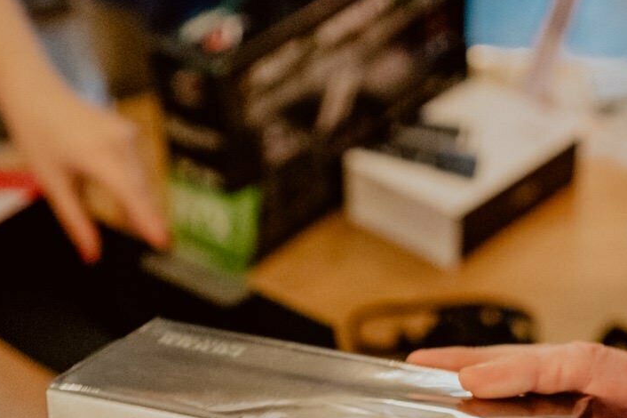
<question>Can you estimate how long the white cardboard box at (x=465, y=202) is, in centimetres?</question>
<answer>17.5 cm.</answer>
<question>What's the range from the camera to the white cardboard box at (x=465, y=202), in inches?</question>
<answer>45.7 in.</answer>
